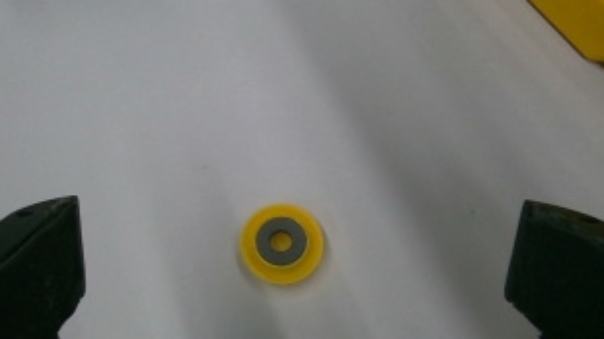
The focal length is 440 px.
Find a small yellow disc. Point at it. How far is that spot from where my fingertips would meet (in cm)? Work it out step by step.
Where the fingertips would meet: at (284, 202), depth ≈ 11.2 cm
Small yellow disc: at (282, 240), depth ≈ 15.8 cm
Ahead = object depth − fingertip depth = 15.8 − 11.2 = 4.6 cm
Right of the fingertips ≈ 0.3 cm
Down from the fingertips ≈ 1.6 cm
Straight-line distance = √(ahead² + right² + down²) = √(4.6² + 0.3² + 1.6²) = 4.9 cm
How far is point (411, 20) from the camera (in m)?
0.20
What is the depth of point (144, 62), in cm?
20.4
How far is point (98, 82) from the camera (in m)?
0.20
